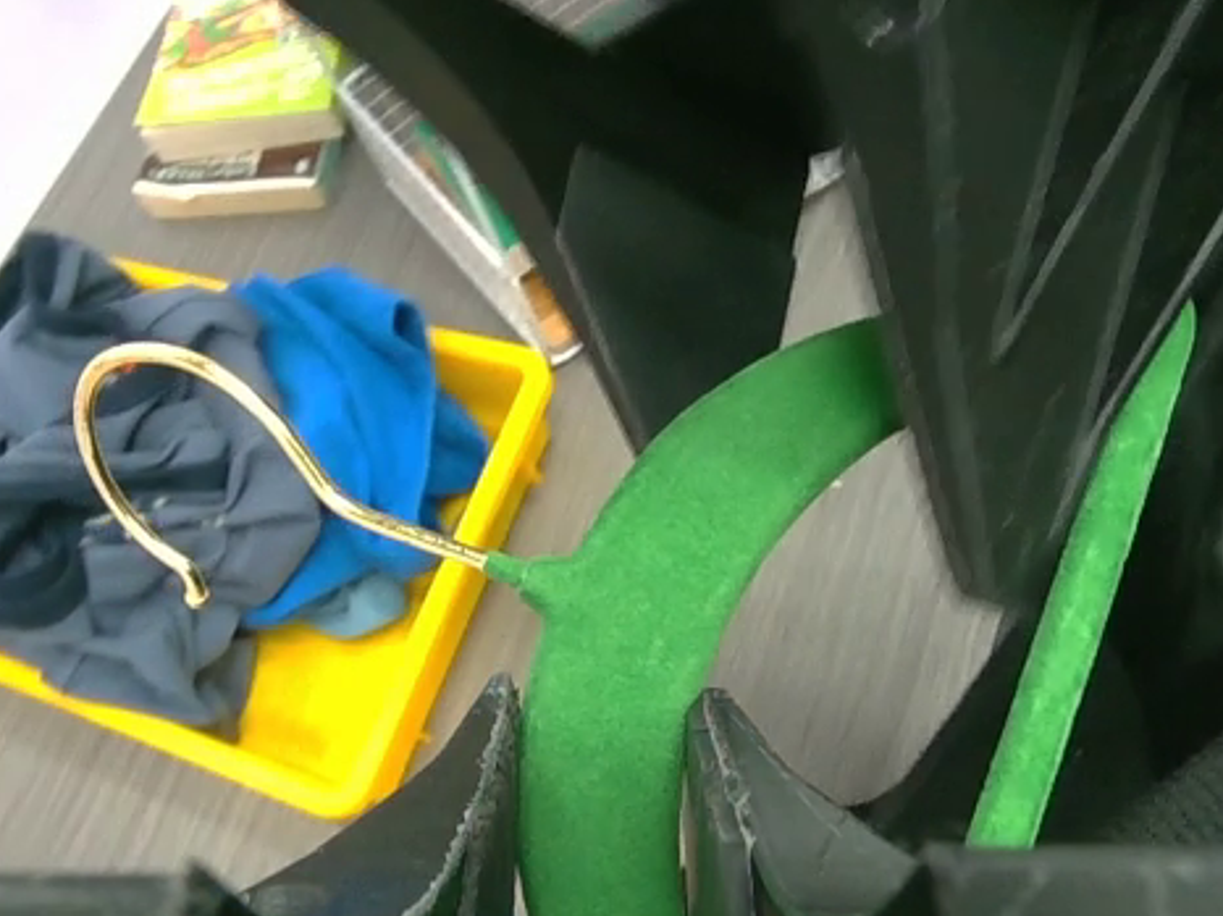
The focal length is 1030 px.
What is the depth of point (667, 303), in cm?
18.0
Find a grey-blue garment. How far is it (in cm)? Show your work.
Pixel: (19, 536)
Endpoints: (53, 683), (196, 289)
Size in pixels = √((196 − 53)² + (683 − 289)²) = 419 px
Actual size ≈ 20.2 cm
Distance = focal length × actual size ÷ size in pixels = 1030 × 20.2 ÷ 419 = 49.7 cm
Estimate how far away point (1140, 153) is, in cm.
12.9
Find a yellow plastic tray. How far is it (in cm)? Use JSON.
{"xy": [334, 717], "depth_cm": 53.4}
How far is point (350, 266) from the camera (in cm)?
65.2
